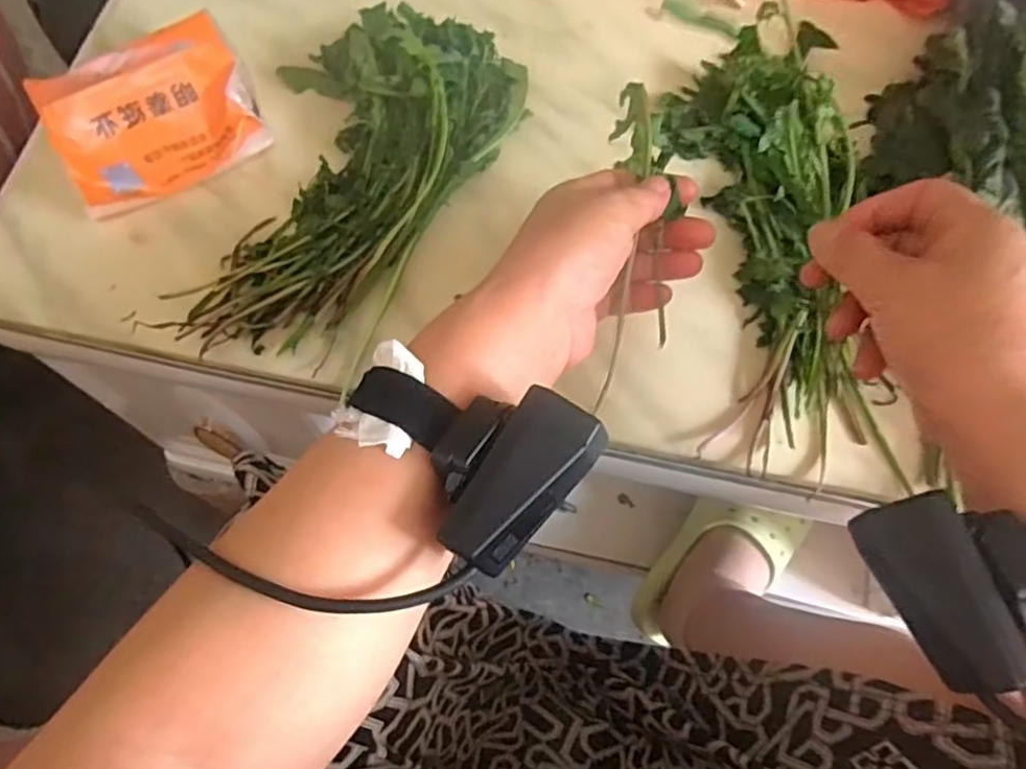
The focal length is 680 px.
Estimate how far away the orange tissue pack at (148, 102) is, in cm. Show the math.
Opposite edges: (49, 144), (237, 64)
Physical size ~ 13.4 cm
Size in the image = sqrt((237 - 49)**2 + (144 - 64)**2) = 204 px
Depth = focal length * physical size / size in the image = 680 * 13.4 / 204 = 44.7 cm
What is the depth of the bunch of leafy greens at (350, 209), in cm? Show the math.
Opposite edges: (435, 20), (202, 352)
Physical size ~ 26.0 cm
Size in the image = sqrt((435 - 202)**2 + (352 - 20)**2) = 406 px
Depth = focal length * physical size / size in the image = 680 * 26.0 / 406 = 43.5 cm
